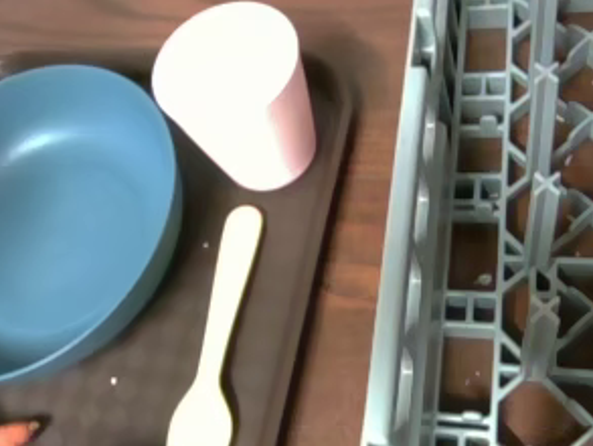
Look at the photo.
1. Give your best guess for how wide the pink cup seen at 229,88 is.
About 95 mm, judging by the image.
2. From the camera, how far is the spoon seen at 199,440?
330 mm or so.
